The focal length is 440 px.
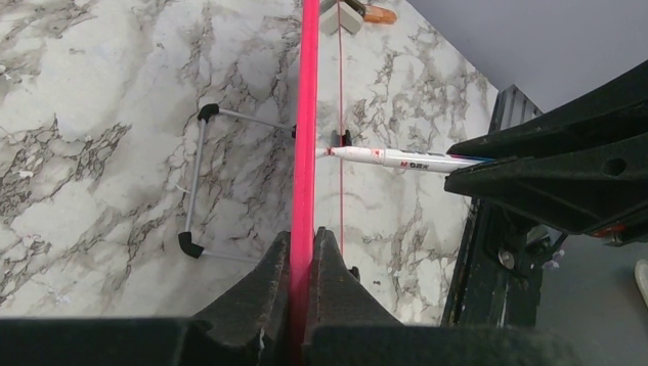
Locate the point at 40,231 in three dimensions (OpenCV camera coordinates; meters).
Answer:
(-0.204, 0.035, 0.317)

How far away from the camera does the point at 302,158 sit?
0.125 metres

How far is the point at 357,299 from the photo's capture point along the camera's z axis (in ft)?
0.286

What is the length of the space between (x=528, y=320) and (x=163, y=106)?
510 mm

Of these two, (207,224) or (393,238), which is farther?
(393,238)

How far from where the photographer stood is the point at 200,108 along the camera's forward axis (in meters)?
0.438

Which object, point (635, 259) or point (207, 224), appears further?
point (635, 259)

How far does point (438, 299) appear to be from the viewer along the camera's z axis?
0.503m

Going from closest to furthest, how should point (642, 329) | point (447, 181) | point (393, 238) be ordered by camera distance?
1. point (447, 181)
2. point (393, 238)
3. point (642, 329)

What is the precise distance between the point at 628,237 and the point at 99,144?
376 mm

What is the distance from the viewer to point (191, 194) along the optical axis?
0.389m

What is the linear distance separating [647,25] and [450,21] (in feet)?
1.002

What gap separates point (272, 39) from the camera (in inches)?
21.28

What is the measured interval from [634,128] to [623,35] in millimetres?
643

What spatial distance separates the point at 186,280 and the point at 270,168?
14.5 centimetres

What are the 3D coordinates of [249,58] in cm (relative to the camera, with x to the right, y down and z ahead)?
(-8.5, -14.1, 50.4)

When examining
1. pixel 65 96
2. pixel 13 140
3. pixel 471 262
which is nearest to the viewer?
pixel 13 140

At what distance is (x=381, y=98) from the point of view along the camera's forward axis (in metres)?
0.609

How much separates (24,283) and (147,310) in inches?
3.28

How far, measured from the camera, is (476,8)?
77.4 centimetres

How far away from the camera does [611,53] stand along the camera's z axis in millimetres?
736

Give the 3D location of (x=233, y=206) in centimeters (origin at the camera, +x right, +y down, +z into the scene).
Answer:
(-8.4, 2.1, 41.2)

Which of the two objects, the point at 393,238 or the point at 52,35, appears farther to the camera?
the point at 393,238
